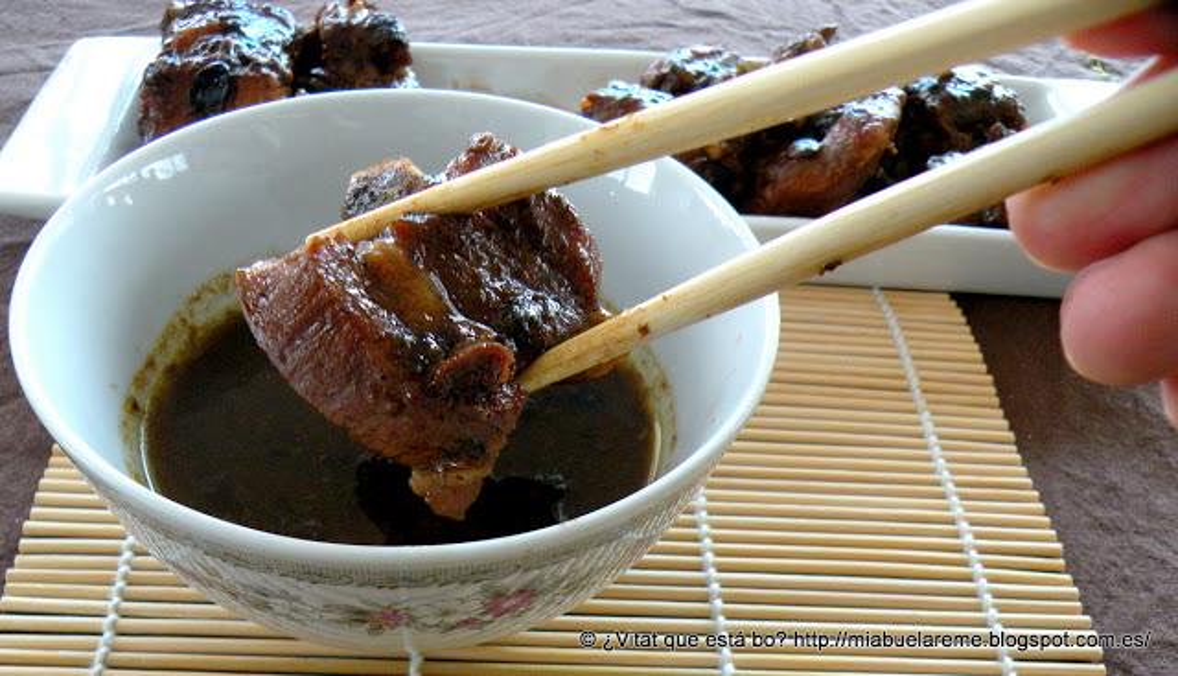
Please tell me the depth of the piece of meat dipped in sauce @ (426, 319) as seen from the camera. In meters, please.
~0.230 m.
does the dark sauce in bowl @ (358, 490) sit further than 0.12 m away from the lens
Yes.
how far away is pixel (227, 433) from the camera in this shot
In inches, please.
~10.2 in.
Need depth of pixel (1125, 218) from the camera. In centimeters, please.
~20.8 cm.
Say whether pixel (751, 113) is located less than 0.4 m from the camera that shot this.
Yes.
